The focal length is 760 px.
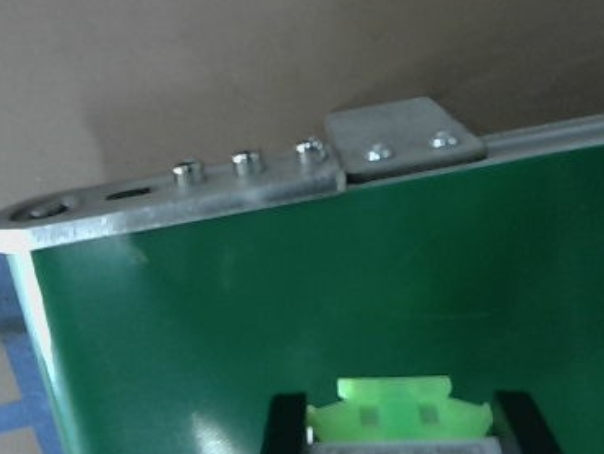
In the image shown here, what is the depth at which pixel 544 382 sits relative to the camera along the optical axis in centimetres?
19.2

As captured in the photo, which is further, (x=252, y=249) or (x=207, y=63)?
(x=207, y=63)

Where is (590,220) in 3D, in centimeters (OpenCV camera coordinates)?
(6.9, -0.1, 17.8)

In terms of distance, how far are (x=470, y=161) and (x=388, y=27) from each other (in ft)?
0.236

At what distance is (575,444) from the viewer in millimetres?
198

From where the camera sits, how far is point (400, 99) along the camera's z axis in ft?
0.772

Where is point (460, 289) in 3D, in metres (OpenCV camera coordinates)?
(0.038, 0.015, 0.183)

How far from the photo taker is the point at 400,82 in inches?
9.20

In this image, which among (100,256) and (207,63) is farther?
(207,63)

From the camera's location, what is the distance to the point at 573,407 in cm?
19.5

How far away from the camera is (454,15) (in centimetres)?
22.7

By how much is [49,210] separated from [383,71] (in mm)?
109

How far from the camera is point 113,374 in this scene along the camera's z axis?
18.5 centimetres

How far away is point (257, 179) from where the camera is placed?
0.173 m

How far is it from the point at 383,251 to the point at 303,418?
0.156 ft

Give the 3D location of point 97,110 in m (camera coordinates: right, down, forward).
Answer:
(-0.062, -0.036, 0.233)

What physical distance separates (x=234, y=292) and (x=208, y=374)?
22 mm

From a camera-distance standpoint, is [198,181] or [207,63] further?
[207,63]

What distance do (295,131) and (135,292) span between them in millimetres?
83

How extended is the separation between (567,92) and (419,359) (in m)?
0.106

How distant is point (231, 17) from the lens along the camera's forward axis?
0.739ft
